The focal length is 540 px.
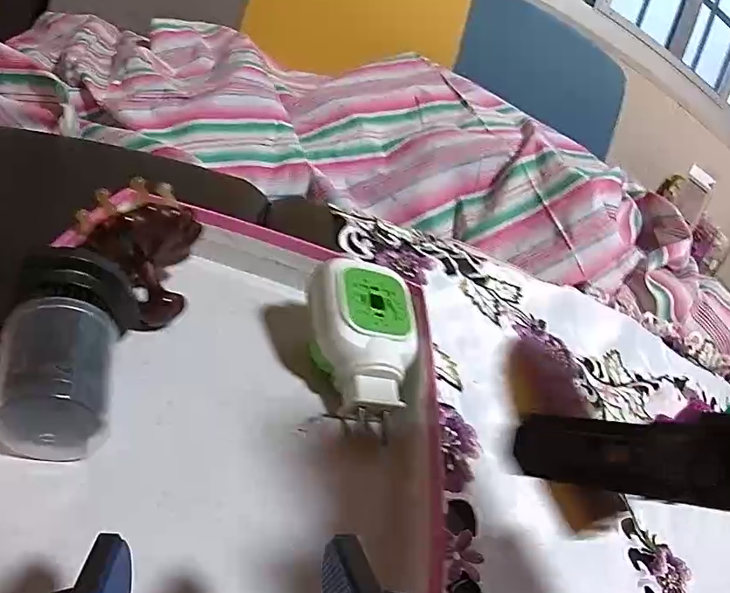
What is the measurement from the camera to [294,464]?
0.211m

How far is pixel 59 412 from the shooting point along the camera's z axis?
151mm

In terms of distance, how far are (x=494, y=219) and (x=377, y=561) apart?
552 mm

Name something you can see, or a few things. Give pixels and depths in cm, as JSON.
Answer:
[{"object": "white floral tablecloth", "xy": [587, 581], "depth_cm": 23.2}, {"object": "black lid", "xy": [84, 279], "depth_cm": 18.2}]

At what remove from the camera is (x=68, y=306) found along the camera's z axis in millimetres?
170

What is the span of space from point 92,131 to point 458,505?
23.67 inches

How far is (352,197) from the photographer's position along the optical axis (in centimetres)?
67.6

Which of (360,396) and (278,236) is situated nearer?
(360,396)

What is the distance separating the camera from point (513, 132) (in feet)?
2.465

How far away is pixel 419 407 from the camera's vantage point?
0.244m

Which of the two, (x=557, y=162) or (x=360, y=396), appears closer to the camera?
(x=360, y=396)

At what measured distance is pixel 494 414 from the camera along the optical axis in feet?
1.029

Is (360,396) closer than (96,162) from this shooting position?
Yes

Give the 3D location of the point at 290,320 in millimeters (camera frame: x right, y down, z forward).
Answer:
(-41, 14, 296)

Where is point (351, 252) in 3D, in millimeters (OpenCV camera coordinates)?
(-10, -33, 408)

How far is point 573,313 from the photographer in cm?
51.0

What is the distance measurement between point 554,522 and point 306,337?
16.8cm

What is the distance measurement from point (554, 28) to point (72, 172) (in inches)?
38.82
